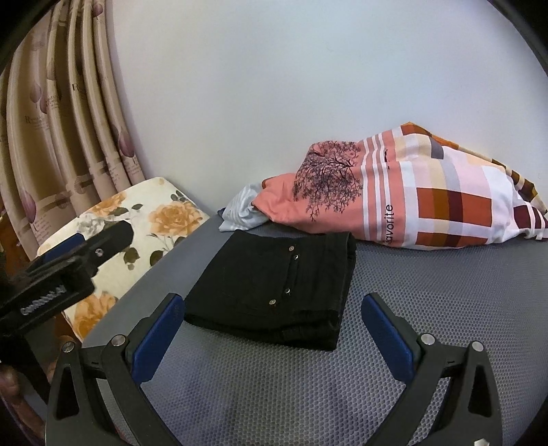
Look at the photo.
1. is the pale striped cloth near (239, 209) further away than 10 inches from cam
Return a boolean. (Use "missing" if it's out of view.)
True
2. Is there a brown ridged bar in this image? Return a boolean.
False
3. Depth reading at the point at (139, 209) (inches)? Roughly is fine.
Approximately 24 inches
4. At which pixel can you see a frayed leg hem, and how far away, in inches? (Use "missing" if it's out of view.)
missing
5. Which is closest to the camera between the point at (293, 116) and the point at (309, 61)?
The point at (309, 61)
